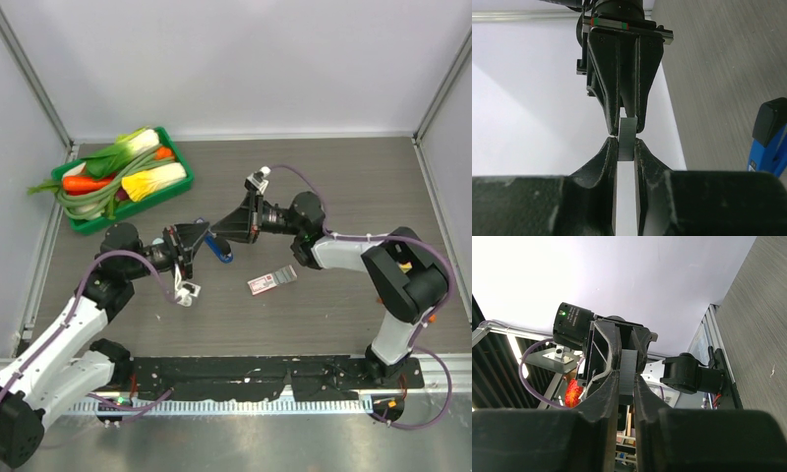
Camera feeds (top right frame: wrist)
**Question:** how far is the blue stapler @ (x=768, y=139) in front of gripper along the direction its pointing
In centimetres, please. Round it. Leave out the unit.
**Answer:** 5

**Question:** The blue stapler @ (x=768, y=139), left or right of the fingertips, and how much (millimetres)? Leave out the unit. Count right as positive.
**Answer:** +182

